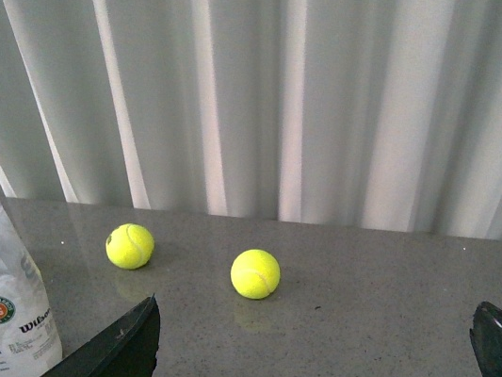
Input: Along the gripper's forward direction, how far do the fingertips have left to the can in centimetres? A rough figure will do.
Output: 16 centimeters.
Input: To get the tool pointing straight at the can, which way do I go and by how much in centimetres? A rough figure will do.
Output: 24 centimeters left, 18 centimeters down.
